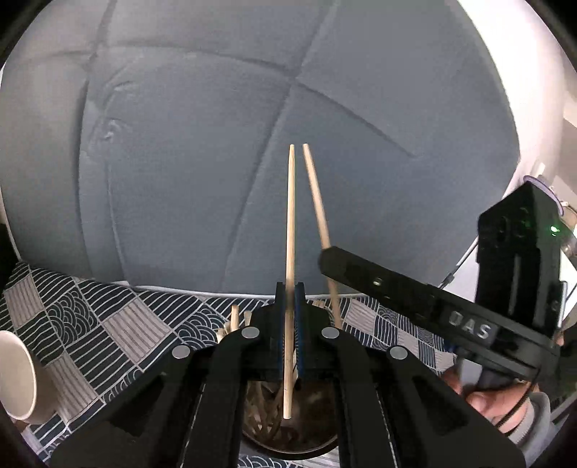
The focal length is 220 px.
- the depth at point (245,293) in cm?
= 35.4
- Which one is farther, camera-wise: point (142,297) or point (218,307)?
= point (218,307)
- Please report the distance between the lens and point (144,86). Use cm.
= 12.9
